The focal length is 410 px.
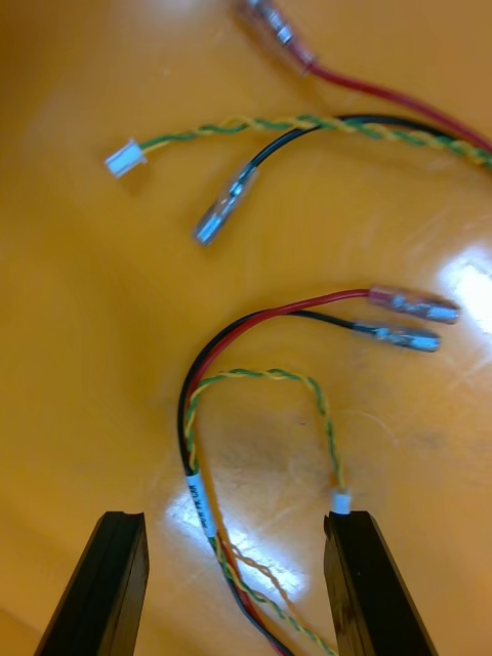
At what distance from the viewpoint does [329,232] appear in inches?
3.93

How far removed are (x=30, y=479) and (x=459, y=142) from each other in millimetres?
150

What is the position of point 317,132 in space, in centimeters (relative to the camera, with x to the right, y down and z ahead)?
(1.8, -4.5, 9.2)

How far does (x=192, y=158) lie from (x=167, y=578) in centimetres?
13.5

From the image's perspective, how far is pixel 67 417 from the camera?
119mm

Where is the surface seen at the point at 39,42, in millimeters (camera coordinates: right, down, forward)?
(-44, -63, 88)

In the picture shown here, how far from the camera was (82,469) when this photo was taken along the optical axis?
12.5 cm

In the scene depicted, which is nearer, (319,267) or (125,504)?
(319,267)

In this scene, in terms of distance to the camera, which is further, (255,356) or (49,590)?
(49,590)

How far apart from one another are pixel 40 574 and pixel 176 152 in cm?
14.5

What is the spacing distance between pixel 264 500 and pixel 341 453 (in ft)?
0.094

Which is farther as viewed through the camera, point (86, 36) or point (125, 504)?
point (125, 504)

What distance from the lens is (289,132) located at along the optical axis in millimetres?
91

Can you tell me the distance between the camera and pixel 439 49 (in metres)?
0.087

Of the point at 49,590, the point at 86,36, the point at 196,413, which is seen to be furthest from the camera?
the point at 49,590

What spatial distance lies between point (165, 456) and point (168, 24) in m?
0.111

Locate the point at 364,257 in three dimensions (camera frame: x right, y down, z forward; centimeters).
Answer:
(3.2, -1.8, 10.2)

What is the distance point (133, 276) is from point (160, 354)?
22 millimetres

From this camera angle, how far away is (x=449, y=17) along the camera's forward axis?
0.085 metres

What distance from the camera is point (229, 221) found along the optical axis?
9.9 cm

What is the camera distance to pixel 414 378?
11.2cm

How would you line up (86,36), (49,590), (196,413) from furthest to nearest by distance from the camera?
(49,590)
(196,413)
(86,36)

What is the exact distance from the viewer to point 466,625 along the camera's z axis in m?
0.143
